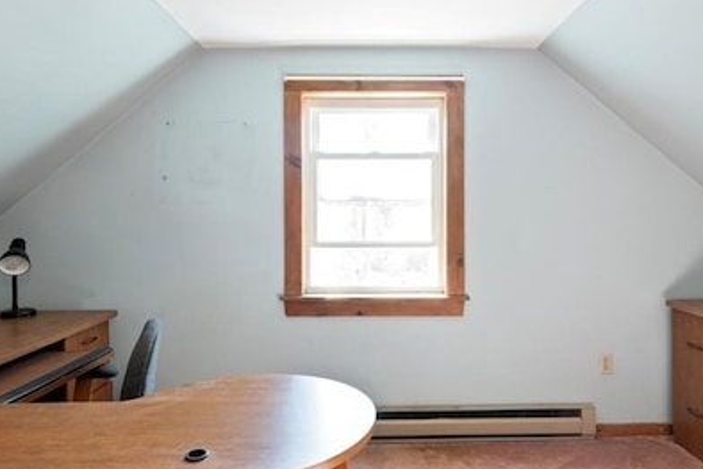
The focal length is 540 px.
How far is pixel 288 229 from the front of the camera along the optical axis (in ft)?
10.3

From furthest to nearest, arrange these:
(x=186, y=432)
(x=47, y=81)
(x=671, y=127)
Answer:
(x=671, y=127)
(x=47, y=81)
(x=186, y=432)

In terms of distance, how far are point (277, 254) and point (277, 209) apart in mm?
256

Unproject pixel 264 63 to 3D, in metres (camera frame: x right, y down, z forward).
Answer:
(-0.49, -0.97, 3.15)

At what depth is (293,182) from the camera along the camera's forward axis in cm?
313

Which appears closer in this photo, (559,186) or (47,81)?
(47,81)

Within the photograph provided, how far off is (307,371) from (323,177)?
1.14 meters

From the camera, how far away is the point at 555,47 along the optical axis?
295cm

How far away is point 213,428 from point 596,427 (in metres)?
2.56

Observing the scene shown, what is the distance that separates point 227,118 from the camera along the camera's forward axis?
3159 mm

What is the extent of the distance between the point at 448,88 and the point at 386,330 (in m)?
1.44

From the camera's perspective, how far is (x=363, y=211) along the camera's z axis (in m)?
3.23

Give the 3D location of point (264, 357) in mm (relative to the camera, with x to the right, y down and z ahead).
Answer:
(-499, 719, 3131)

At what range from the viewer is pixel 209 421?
4.47ft

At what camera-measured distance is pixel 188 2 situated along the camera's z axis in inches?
98.1

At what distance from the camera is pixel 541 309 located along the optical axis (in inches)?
122

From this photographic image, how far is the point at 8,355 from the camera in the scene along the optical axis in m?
2.12

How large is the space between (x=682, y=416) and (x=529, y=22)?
2293mm

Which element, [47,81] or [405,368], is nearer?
[47,81]

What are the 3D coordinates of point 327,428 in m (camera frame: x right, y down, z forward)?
(-0.06, 0.48, 1.30)

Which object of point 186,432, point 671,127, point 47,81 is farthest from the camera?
point 671,127

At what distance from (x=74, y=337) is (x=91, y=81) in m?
1.22

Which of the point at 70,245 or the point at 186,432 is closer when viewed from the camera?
the point at 186,432
